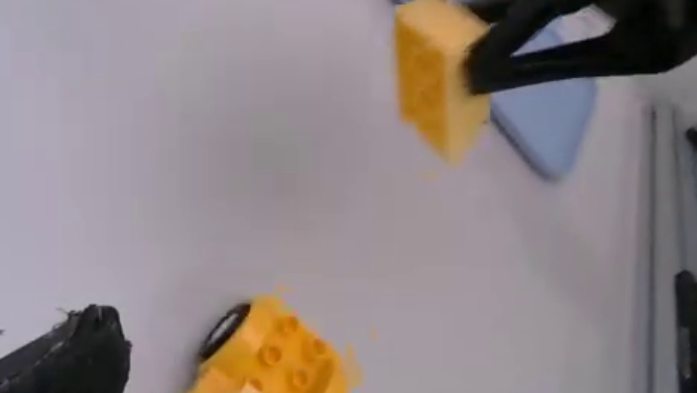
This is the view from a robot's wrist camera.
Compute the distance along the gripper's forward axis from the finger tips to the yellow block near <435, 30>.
4.5 inches.
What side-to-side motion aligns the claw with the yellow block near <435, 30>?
0.3 inches right.
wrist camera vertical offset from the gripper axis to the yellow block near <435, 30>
0.7 inches up.
